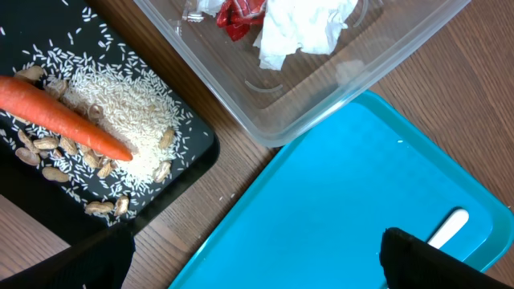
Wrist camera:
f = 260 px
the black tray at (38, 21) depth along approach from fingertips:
192 mm.
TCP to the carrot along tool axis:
148 mm.
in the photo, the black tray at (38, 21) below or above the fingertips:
Above.
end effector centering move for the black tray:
Left 202 mm; up 70 mm.
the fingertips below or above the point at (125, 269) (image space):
Above.
